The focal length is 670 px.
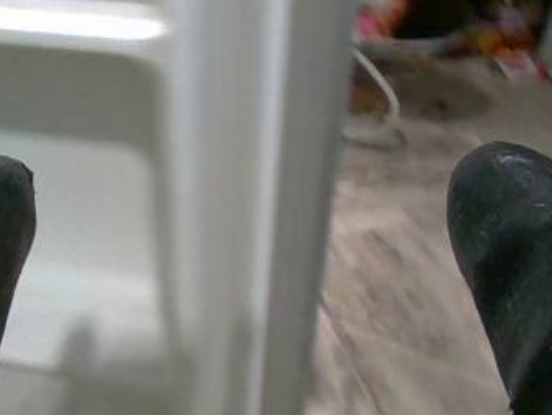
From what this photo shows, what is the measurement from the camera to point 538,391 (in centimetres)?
8.2

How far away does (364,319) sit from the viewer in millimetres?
1216

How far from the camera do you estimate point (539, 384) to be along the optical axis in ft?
0.268

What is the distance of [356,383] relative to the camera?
1100 mm

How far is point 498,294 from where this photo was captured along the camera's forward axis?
8.9 cm

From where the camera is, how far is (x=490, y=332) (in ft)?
0.306

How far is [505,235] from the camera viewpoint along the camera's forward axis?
8.9cm

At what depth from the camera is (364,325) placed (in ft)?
3.954

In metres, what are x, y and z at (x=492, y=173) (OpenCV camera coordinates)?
(0.030, -0.005, 0.097)

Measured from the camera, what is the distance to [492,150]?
0.106 m
